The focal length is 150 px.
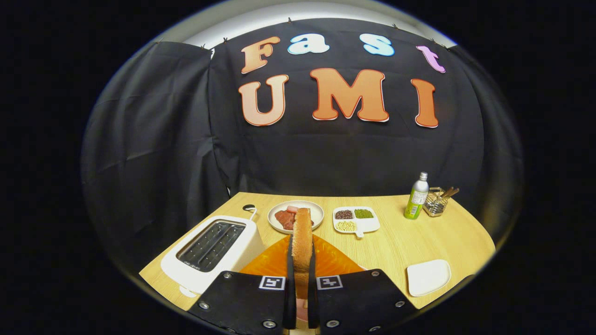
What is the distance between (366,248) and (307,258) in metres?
0.378

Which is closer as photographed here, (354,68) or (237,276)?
(237,276)

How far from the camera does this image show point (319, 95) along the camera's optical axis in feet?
2.215

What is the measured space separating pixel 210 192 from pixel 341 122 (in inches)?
36.83

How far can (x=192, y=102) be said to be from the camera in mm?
724

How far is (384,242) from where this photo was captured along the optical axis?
1.170ft

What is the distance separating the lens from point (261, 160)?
3.026ft

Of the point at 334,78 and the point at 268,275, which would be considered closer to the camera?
the point at 268,275

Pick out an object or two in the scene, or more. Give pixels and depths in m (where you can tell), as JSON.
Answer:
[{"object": "toaster", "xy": [212, 249], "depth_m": 0.198}, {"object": "bread slice", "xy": [302, 239], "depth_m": 0.110}, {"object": "bottle", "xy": [417, 197], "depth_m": 0.401}, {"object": "orange plate", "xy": [331, 260], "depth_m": 0.088}, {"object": "wooden table", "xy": [410, 237], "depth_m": 0.345}, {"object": "dark cloth wall", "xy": [153, 139]}]

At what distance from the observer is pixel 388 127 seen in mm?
628

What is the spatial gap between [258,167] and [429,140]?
3.368ft

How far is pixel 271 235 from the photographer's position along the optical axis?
0.448m

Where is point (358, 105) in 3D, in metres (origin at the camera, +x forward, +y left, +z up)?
(0.634, -0.286, 0.346)

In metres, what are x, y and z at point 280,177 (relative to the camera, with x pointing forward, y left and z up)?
(0.910, 0.103, -0.067)

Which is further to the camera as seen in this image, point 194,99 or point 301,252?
point 194,99

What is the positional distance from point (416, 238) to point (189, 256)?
59.8cm

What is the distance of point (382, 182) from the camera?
0.720m

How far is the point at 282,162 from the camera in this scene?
87.5 centimetres
